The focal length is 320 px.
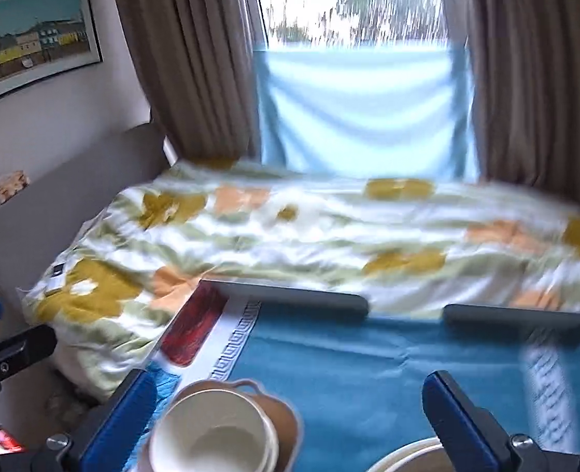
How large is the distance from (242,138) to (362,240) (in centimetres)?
88.8

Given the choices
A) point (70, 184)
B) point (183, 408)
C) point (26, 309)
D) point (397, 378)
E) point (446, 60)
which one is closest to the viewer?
point (183, 408)

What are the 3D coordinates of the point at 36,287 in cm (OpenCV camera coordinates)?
(-78.3, 12.5, 74.3)

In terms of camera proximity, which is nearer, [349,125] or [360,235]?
[360,235]

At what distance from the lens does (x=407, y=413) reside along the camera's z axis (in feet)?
0.957

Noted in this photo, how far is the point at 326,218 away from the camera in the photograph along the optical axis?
103.9cm

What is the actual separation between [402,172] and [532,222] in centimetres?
71.0

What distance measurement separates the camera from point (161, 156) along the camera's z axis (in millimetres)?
1517

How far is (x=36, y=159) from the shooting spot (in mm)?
926

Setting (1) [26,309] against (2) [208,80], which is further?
(2) [208,80]

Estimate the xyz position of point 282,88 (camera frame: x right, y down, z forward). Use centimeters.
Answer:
(-3.6, -72.8, 144.4)

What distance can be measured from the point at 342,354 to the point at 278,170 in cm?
121.0

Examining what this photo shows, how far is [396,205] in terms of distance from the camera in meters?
1.048

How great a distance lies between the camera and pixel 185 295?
2.745 feet

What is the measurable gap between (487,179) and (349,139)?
26.87 inches

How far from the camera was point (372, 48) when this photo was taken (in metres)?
1.243

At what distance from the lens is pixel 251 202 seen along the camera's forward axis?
1188mm

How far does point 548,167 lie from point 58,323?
6.077 feet

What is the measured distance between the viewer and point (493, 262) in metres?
0.668

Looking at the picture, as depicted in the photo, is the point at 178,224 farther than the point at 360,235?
Yes

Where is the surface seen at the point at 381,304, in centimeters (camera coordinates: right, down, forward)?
(20.1, 14.7, 66.5)

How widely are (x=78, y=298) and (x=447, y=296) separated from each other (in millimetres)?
920

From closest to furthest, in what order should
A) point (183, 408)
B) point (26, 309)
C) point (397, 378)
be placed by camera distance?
point (183, 408)
point (397, 378)
point (26, 309)
